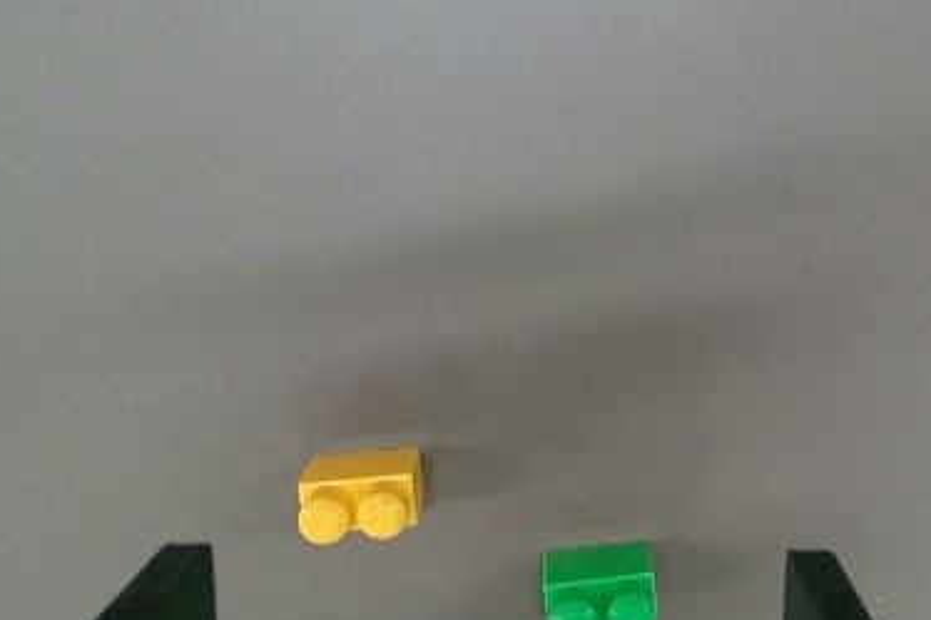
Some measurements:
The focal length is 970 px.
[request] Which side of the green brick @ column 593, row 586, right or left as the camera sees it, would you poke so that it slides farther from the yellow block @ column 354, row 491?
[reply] Left.
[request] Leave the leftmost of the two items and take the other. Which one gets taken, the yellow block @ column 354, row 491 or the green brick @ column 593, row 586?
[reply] The green brick.
